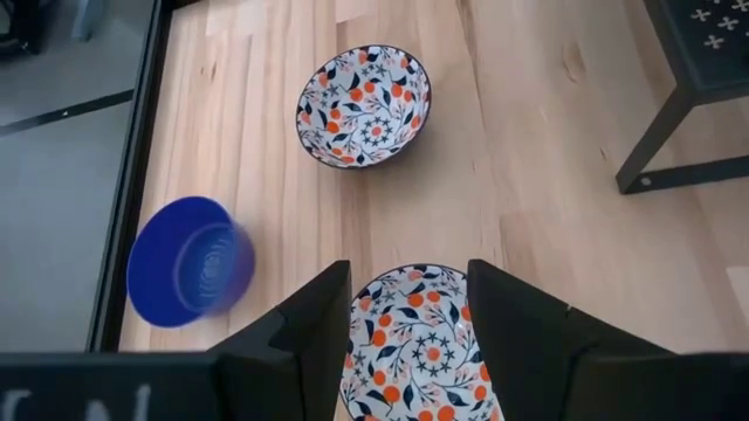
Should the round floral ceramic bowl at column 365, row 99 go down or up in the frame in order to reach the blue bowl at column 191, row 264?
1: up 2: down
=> 2
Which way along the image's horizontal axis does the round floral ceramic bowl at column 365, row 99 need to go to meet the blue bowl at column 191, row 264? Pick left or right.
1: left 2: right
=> 1
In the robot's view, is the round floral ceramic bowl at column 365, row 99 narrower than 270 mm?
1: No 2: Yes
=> 2
